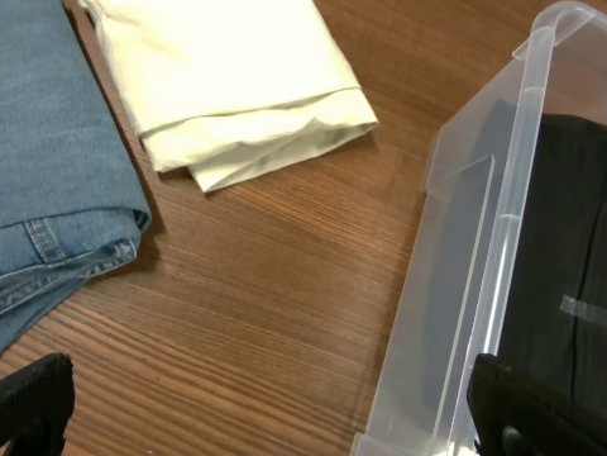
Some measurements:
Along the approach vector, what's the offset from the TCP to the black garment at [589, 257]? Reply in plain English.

8 inches or so.

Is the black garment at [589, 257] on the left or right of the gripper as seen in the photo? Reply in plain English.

The answer is right.

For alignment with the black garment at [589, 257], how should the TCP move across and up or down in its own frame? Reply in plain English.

You'd move 9 inches to the right and 3 inches down.

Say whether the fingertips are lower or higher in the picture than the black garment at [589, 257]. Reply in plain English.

In the picture, the fingertips appear lower than the black garment at [589, 257].

